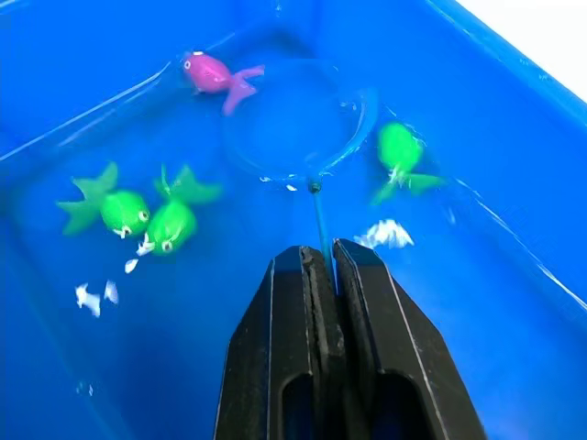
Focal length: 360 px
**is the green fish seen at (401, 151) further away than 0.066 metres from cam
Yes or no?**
yes

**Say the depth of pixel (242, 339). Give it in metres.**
0.062

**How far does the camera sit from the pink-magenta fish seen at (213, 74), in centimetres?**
16.2

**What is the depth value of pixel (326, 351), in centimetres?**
6.1

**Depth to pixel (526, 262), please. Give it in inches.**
5.5

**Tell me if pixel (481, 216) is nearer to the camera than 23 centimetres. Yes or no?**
yes

